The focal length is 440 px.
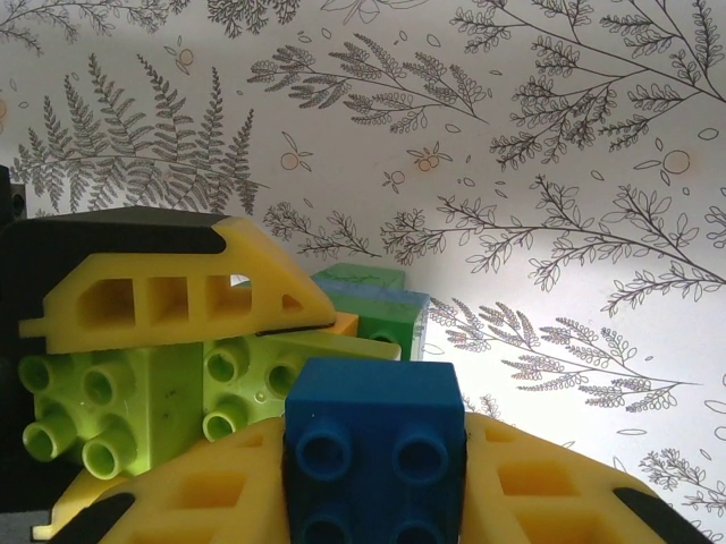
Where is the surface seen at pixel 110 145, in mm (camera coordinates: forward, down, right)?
(232, -66, -135)

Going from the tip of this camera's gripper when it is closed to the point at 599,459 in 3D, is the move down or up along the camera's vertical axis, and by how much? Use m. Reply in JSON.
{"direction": "down", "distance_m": 0.047}

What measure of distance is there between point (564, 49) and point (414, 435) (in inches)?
6.58

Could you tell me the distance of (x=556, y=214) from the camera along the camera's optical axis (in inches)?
7.16

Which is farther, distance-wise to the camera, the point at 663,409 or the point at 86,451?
the point at 663,409

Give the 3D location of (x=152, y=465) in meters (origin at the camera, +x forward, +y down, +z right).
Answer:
(0.097, 0.043, -0.047)

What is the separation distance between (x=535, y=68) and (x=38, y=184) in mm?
265

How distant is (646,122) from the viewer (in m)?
0.169

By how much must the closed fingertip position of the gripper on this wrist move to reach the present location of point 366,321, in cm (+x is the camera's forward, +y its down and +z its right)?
(3.7, -2.1, -0.1)

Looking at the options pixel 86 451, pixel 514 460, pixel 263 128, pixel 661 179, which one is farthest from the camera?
pixel 263 128

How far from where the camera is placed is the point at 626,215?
0.175m

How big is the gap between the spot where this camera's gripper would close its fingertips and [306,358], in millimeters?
24

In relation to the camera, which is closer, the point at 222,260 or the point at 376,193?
the point at 222,260

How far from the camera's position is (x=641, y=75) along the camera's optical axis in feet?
0.548

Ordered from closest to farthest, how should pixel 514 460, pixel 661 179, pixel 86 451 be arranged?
pixel 514 460 < pixel 86 451 < pixel 661 179

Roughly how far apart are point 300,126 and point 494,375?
0.144 metres

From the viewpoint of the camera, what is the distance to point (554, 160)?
17.9 centimetres

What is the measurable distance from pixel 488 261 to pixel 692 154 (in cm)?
8.6

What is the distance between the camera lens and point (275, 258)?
10.6 cm

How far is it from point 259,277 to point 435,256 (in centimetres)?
11.0

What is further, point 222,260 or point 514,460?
point 222,260

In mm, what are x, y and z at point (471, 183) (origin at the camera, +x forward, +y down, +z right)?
(189, -38, 45)

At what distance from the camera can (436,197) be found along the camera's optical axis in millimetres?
193

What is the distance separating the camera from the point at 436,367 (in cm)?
9.2

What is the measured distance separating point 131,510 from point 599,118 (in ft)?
0.629

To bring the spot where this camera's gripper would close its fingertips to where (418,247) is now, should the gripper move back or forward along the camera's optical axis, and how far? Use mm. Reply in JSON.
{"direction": "forward", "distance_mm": 105}

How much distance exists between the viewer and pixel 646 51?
6.52 inches
